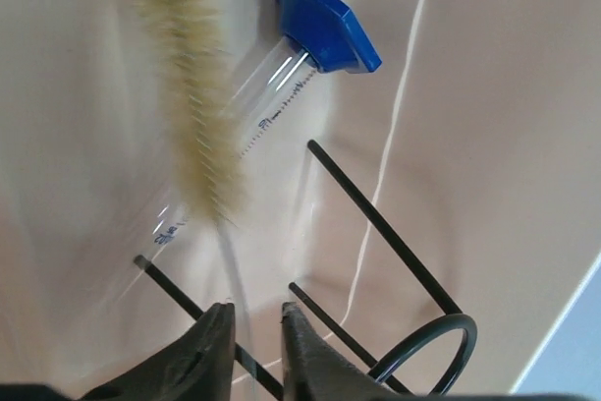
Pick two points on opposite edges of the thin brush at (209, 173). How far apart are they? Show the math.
Physical size ≈ 3.4 cm
Endpoints: (176, 181), (240, 167)
Size in pixels = √((240 − 176)² + (181 − 167)²) = 66 px
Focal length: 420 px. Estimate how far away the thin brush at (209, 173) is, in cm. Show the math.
Distance = focal length × physical size / size in pixels = 420 × 3.4 / 66 = 21.6 cm
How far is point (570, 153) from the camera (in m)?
0.14
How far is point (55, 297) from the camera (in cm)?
20.1
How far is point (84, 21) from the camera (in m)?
0.15
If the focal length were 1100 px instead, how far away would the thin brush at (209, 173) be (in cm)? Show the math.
Distance = focal length × physical size / size in pixels = 1100 × 3.4 / 66 = 56.7 cm
